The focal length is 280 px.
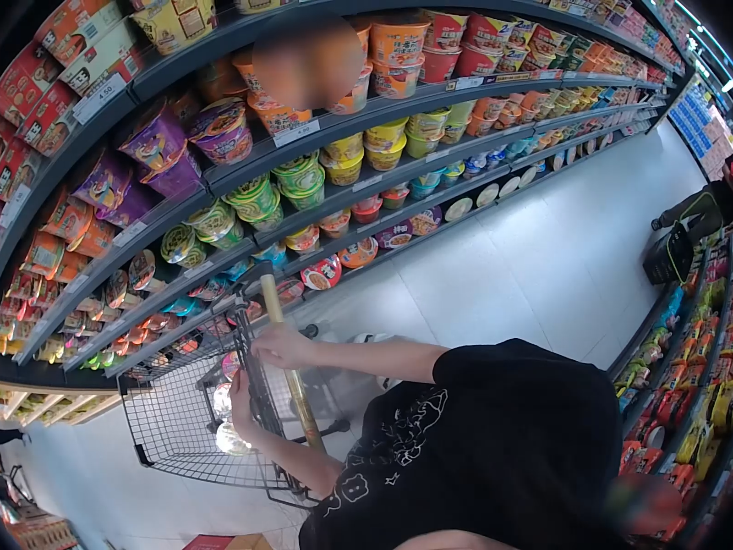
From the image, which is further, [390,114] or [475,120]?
[475,120]

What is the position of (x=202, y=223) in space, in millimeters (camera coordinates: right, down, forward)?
(-414, -132, 616)

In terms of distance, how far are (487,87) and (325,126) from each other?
501mm

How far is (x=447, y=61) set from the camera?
1.768 ft

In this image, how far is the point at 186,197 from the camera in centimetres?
51.1

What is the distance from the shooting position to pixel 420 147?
839mm

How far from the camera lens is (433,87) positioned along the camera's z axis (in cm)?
57.6

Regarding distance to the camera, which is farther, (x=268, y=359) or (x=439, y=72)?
(x=439, y=72)

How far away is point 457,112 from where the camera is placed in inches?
30.18

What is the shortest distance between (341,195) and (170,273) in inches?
23.79

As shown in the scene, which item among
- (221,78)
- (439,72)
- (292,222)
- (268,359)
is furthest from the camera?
(292,222)

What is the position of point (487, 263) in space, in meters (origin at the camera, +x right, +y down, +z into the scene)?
(0.726, -0.069, 1.587)

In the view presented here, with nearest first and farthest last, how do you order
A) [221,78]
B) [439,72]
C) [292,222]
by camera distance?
[221,78]
[439,72]
[292,222]

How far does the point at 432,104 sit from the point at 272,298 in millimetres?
637

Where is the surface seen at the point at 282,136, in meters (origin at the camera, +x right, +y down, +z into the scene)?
(-0.173, -0.289, 0.518)

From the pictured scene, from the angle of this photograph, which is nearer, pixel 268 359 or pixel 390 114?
pixel 268 359

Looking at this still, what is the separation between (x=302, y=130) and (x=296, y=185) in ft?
0.616

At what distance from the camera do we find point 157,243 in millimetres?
676

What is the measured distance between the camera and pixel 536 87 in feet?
2.348

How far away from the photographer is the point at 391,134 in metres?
0.716

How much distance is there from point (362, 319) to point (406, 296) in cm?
26.9

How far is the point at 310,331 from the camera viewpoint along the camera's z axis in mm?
1301

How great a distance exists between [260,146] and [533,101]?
1.030 meters
